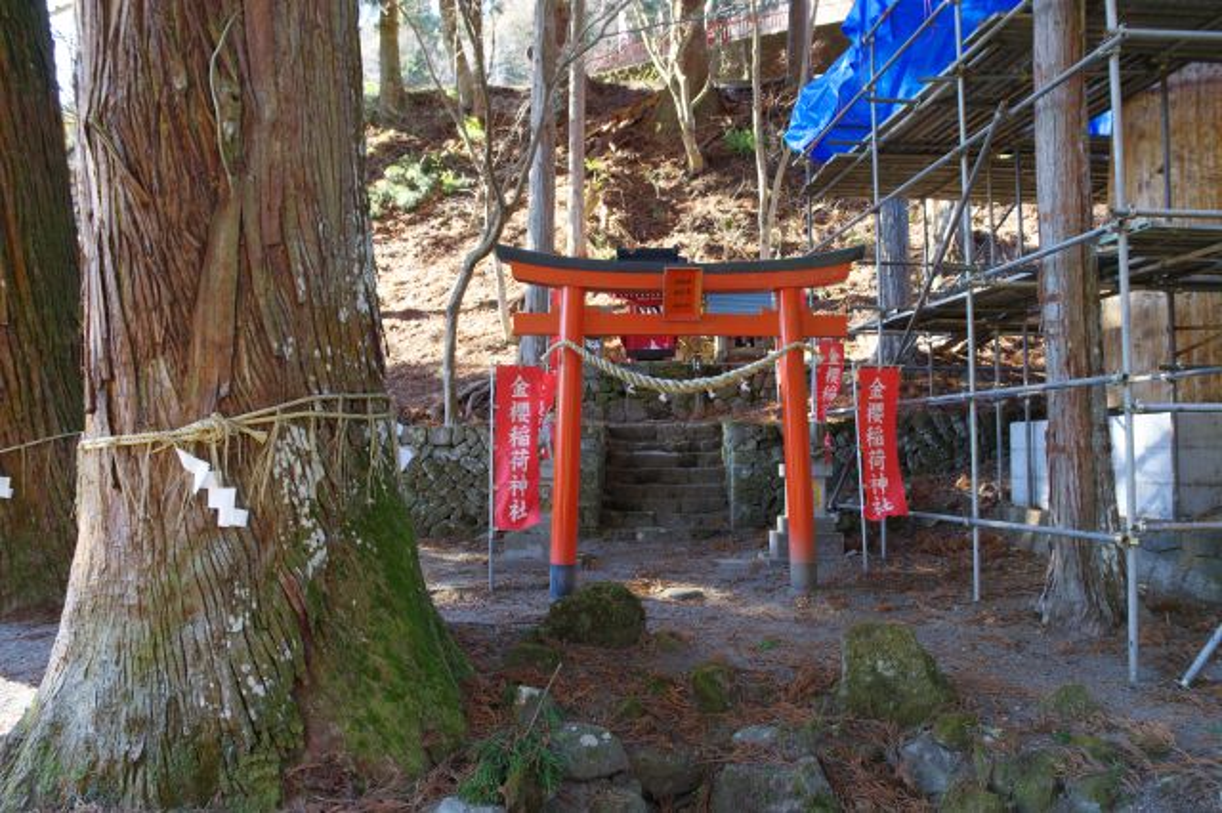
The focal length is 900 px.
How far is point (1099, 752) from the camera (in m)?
3.668
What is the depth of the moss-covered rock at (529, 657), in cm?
430.1
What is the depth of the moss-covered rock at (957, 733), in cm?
384.6
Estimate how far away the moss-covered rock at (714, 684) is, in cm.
422.7
